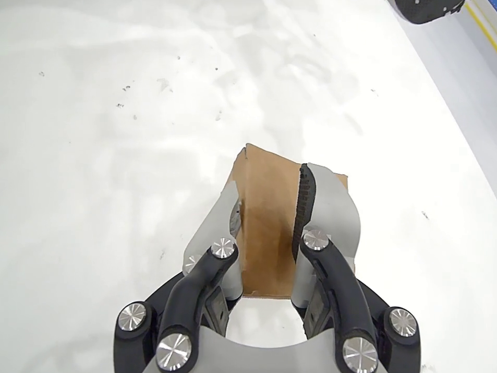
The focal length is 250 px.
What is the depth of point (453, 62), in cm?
161.1
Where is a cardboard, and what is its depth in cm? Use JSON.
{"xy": [267, 180], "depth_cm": 12.9}
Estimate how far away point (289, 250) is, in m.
0.122
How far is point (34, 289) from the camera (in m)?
0.174
